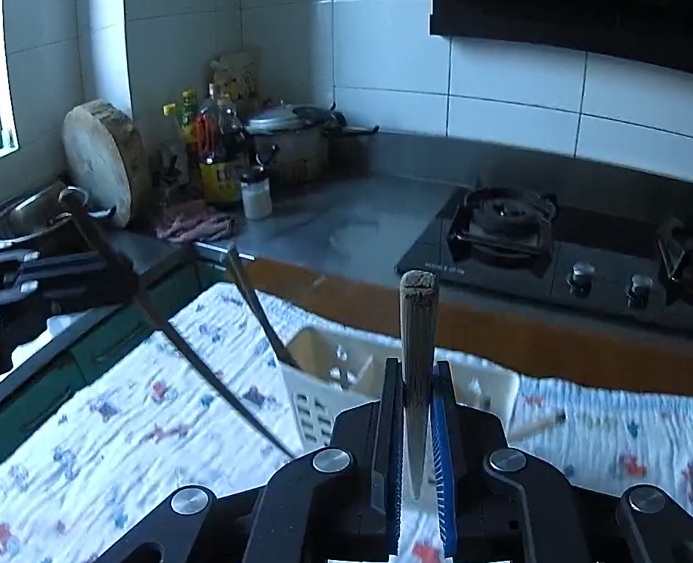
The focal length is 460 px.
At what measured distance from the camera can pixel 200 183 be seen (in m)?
1.05

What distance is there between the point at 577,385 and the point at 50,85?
1353 millimetres

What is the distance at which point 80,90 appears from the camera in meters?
1.05

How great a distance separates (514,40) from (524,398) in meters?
0.77

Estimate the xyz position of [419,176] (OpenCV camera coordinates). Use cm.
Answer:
(18.7, -27.3, 115.3)

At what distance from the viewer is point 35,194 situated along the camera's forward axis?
33.98 inches

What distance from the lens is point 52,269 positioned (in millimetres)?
159

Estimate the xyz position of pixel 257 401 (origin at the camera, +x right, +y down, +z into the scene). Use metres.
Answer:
(-0.107, 0.141, 0.521)

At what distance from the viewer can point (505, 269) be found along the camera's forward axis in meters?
0.77

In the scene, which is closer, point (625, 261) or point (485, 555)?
point (485, 555)

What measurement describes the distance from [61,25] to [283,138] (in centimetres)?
73.9

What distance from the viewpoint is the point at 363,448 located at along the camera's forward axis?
0.09m

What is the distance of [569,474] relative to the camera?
0.39 meters

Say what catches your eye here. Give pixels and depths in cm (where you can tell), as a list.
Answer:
- stove [597, 260]
- white basket [324, 393]: 35.2 cm

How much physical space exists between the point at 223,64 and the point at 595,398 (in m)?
1.20

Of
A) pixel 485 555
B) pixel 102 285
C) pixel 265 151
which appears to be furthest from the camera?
pixel 265 151

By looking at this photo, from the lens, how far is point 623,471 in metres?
0.38

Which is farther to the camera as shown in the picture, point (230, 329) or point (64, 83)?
point (64, 83)
